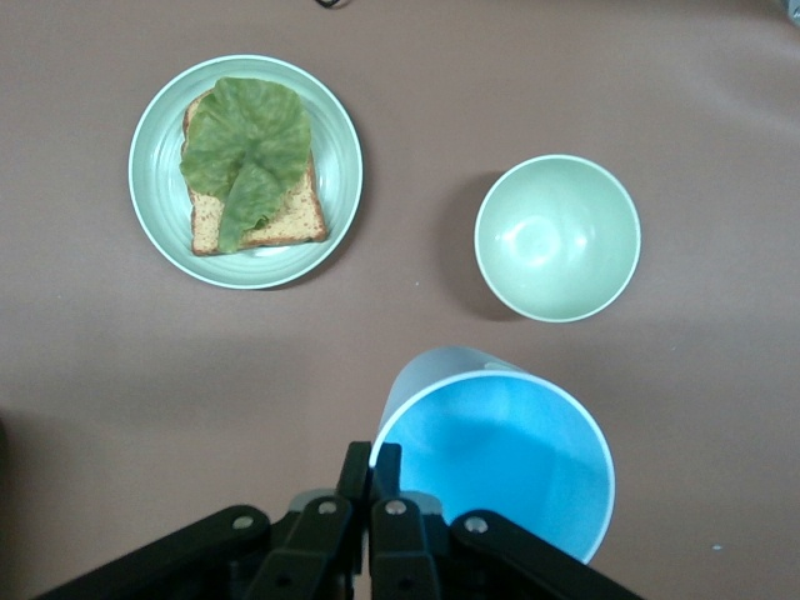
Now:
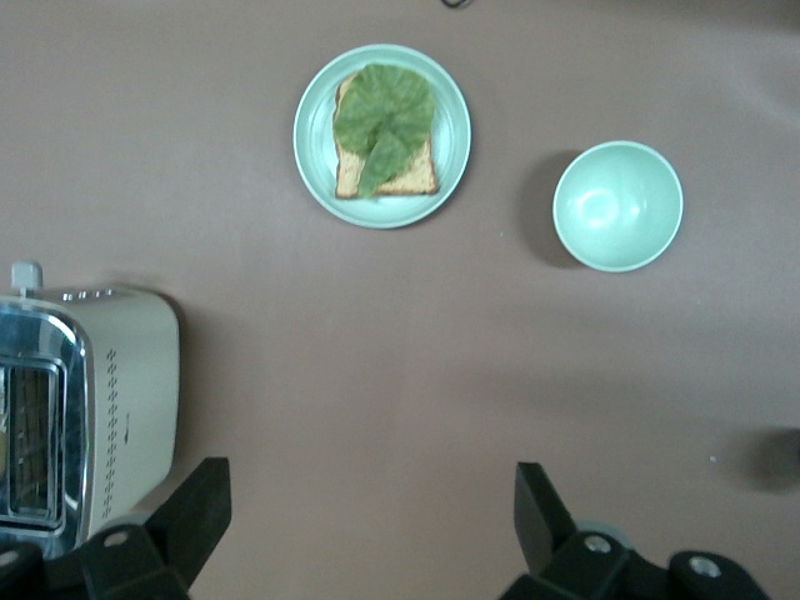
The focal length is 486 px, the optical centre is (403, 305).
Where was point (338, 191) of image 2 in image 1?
[195, 246]
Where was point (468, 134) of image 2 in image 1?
[359, 160]
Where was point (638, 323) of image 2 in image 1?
[602, 382]
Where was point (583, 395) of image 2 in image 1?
hidden
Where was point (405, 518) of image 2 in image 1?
out of view
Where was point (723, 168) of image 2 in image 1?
[681, 180]
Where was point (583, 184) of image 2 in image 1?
[512, 213]
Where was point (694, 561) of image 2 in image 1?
on the gripper
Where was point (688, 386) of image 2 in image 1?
[673, 457]
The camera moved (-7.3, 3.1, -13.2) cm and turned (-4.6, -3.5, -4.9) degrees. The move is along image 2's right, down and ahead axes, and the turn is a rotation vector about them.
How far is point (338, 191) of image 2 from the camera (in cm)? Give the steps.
Same point in image 1: (195, 246)
Lens distortion: small
Corrected for the turn = (195, 246) rotated by (4.6, 3.5, 4.9) degrees = (234, 192)
Disparity in x = 234 - 338 = -104 px
Pixels from centre = 234 - 403 = -169 px
Depth = (focal length × move right - pixels from centre × move ahead) / disparity = (486 × (-7.3) - (-169) × (-13.2)) / (-104) = (-3547.8 - 2230.8) / (-104) = -5778.6 / (-104) = 55.6 cm
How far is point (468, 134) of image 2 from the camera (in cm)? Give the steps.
Same point in image 1: (359, 160)
Lens distortion: small
Corrected for the turn = (359, 160) rotated by (4.6, 3.5, 4.9) degrees = (403, 115)
Disparity in x = 403 - 468 = -65 px
Pixels from centre = 403 - 403 = 0 px
Depth = (focal length × move right - pixels from centre × move ahead) / disparity = (486 × (-7.3) - 0 × (-13.2)) / (-65) = (-3547.8 - 0) / (-65) = -3547.8 / (-65) = 54.6 cm
